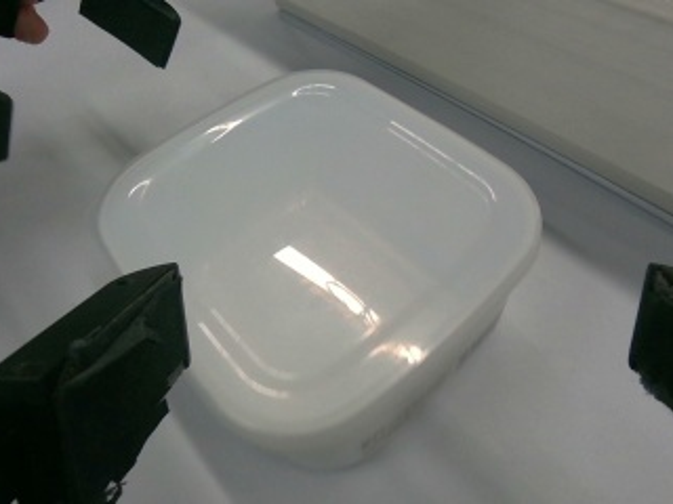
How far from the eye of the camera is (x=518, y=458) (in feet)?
0.508

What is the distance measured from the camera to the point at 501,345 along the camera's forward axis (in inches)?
7.04

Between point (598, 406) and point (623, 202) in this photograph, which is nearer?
point (598, 406)

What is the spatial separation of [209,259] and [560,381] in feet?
0.441

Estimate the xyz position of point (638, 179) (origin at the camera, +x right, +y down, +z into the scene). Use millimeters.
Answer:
(138, -33, 199)

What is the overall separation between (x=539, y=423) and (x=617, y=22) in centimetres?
25.0

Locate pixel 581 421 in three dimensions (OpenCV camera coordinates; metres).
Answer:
(0.089, 0.061, 0.159)

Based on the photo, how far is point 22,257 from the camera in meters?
0.236

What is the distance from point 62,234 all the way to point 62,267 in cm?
2.2

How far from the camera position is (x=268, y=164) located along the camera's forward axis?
16.2cm

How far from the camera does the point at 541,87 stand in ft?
0.794

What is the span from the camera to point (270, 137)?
16.8cm

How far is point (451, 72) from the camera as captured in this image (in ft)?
0.849

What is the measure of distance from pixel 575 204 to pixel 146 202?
187mm

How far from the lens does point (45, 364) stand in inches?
2.36

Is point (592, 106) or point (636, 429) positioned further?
point (592, 106)

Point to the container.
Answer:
[322,242]

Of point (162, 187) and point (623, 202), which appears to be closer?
point (162, 187)
